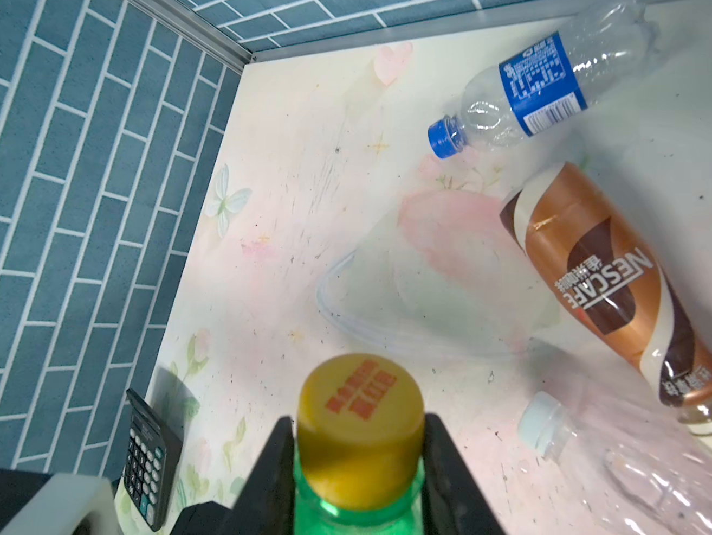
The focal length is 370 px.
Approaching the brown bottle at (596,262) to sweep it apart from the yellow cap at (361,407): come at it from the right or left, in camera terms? left
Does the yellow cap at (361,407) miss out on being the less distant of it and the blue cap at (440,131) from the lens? no
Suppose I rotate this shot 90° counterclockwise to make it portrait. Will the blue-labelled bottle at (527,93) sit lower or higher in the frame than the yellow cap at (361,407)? higher
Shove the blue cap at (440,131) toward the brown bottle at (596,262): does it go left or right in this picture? right
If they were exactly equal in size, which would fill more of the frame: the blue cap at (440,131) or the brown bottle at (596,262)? the brown bottle
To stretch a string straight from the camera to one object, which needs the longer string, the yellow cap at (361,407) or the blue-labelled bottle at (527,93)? the blue-labelled bottle
